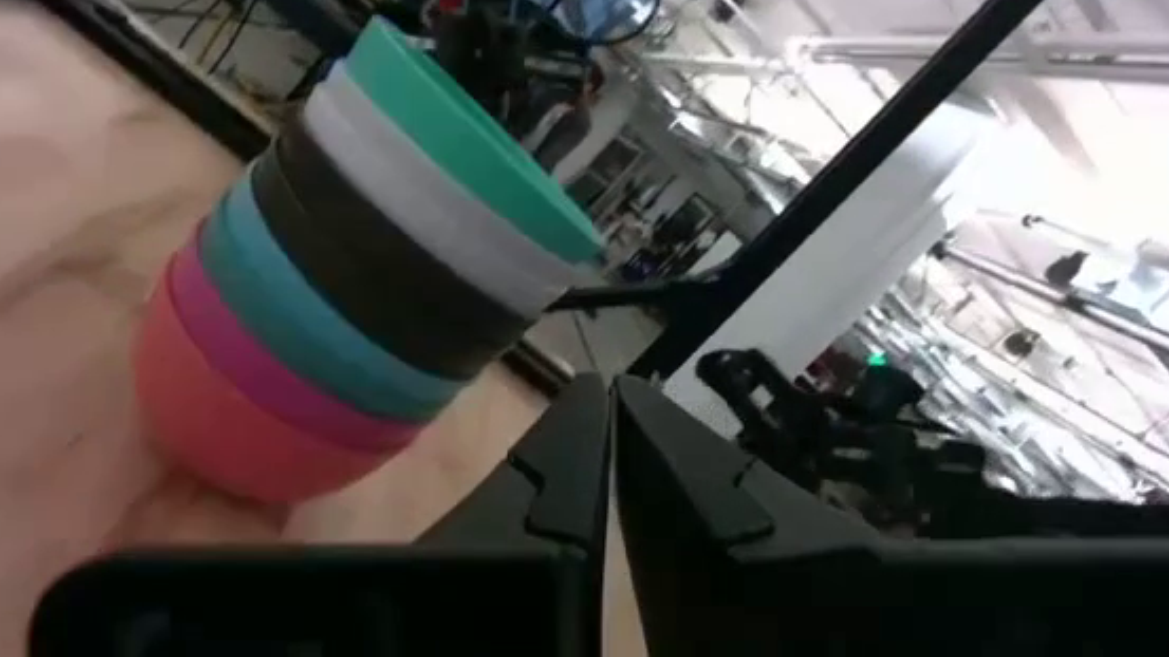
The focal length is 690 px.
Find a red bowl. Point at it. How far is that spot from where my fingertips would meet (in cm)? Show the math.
Where the fingertips would meet: pixel (611, 402), depth ≈ 11.0 cm
Red bowl: pixel (191, 425), depth ≈ 27.9 cm
Ahead = object depth − fingertip depth = 27.9 − 11.0 = 16.9 cm
Right of the fingertips ≈ -15.6 cm
Down from the fingertips ≈ 4.0 cm
Total distance = √(ahead² + right² + down²) = √(16.9² + (-15.6)² + 4.0²) = 23.3 cm
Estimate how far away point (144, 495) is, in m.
0.254
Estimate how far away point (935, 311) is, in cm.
520.7
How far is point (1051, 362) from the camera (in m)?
4.812
